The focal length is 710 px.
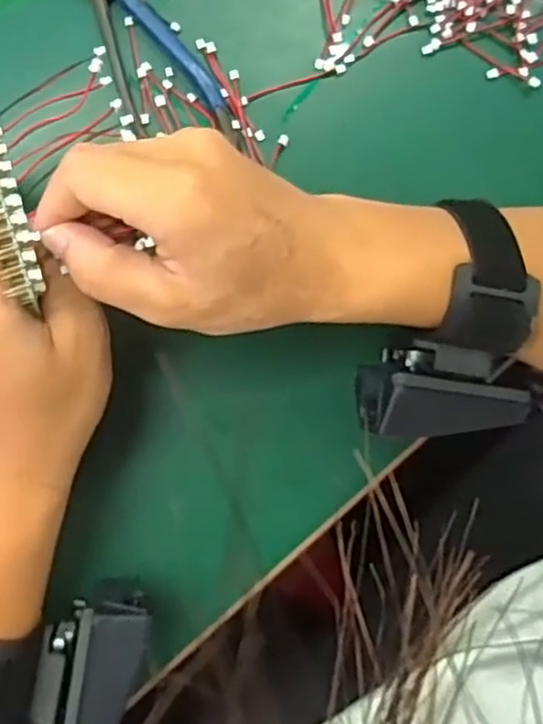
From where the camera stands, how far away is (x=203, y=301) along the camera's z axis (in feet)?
0.832

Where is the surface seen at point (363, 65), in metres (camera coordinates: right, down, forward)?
(0.047, -0.153, 0.346)

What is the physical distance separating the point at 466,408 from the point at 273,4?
22.0 cm

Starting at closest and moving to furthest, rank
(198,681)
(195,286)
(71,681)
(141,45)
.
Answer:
1. (195,286)
2. (71,681)
3. (141,45)
4. (198,681)

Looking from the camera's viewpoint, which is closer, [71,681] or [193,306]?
[193,306]

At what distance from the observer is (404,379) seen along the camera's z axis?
300 millimetres

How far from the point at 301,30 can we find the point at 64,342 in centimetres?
20.2

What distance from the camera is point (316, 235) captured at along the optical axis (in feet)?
0.871

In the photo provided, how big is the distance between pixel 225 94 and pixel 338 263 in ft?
0.418

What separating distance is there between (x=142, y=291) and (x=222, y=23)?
0.174 m

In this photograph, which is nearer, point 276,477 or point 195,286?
point 195,286

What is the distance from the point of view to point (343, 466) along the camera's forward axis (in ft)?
1.173

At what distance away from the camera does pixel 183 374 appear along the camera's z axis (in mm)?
347

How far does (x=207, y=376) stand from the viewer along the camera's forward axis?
0.350 meters

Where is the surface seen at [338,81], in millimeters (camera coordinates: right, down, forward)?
(35, -144, 345)

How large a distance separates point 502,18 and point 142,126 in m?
0.196

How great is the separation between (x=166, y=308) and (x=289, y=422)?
0.394 feet

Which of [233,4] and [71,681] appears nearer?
[71,681]

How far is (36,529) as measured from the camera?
286 mm

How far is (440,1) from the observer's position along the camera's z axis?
34.6 cm

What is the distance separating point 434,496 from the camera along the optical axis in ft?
1.831

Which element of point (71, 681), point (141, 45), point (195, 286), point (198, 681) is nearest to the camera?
point (195, 286)

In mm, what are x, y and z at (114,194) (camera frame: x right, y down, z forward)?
(-52, -56, 225)
